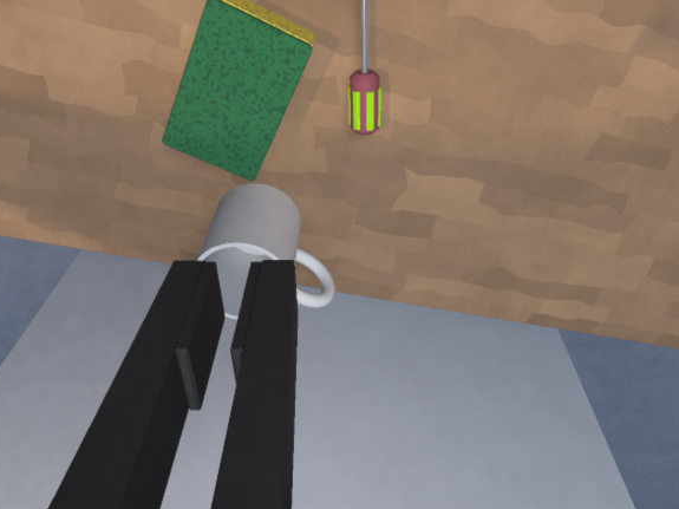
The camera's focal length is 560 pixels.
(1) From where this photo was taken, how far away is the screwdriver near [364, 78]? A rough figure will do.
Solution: 0.35 m.
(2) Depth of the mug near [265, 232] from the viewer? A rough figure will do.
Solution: 0.37 m.
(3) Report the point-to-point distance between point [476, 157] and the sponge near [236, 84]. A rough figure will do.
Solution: 0.17 m.
